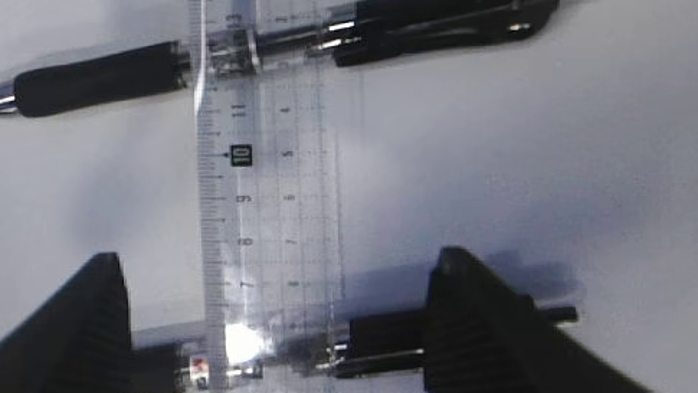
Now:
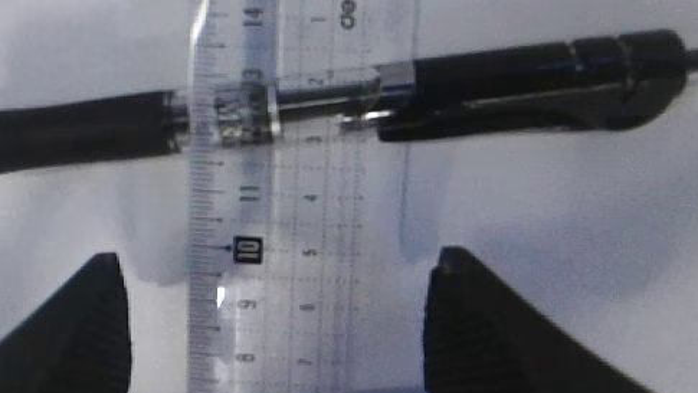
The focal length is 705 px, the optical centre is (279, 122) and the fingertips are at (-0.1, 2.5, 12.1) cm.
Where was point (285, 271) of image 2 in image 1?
[270, 170]
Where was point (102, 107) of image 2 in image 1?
[126, 57]
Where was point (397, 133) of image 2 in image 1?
[347, 58]
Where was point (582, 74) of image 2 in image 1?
[481, 0]
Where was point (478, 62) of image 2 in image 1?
out of view
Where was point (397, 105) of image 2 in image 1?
[345, 36]
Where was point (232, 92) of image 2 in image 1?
[220, 34]
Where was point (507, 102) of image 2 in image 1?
[428, 26]
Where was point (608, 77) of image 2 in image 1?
[501, 0]
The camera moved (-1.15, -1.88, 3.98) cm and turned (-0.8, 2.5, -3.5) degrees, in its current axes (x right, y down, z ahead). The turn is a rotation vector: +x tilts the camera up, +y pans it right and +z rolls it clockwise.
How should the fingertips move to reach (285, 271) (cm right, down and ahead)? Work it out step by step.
In image 1: (270, 170)
Lens distortion: small
With the camera's turn undone = (270, 170) rotated by (0.8, -2.5, 3.5) degrees = (237, 159)
Shift in y = 159 − 271 = -112 px
Pixels from centre = 159 − 122 = 37 px
Depth = (focal length × move down − pixels from centre × move ahead) ÷ shift = (705 × (-1.88) − 37 × 3.98) ÷ (-112) = (-1325.4 − 147.26) ÷ (-112) = -1472.66 ÷ (-112) = 13.1 cm
Right of the camera = (x − centre x) × depth ÷ focal length = (285 − 279) × 13.1 ÷ 705 = 0.1 cm
Down from the camera = (y − centre y) × depth ÷ focal length = (271 − 122) × 13.1 ÷ 705 = 2.8 cm
From the fingertips = (right, down, depth) − fingertips = (0.1, 2.8, 13.1) − (-0.1, 2.5, 12.1) = (0.2, 0.3, 1.0) cm
Would closing now pinch that exact spot? maybe
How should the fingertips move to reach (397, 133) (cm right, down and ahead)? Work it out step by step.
In image 1: (347, 58)
Lens distortion: small
With the camera's turn undone = (347, 58) rotated by (0.8, -2.5, 3.5) degrees = (320, 52)
Shift in y = 52 − 133 = -81 px
Pixels from centre = 52 − 122 = -70 px
Depth = (focal length × move down − pixels from centre × move ahead) ÷ shift = (705 × (-1.88) − (-70) × 3.98) ÷ (-81) = (-1325.4 − (-278.6)) ÷ (-81) = -1046.8 ÷ (-81) = 12.9 cm
Right of the camera = (x − centre x) × depth ÷ focal length = (397 − 279) × 12.9 ÷ 705 = 2.2 cm
Down from the camera = (y − centre y) × depth ÷ focal length = (133 − 122) × 12.9 ÷ 705 = 0.2 cm
From the fingertips = (right, down, depth) − fingertips = (2.2, 0.2, 12.9) − (-0.1, 2.5, 12.1) = (2.3, -2.3, 0.8) cm
Would closing now pinch that exact spot? no
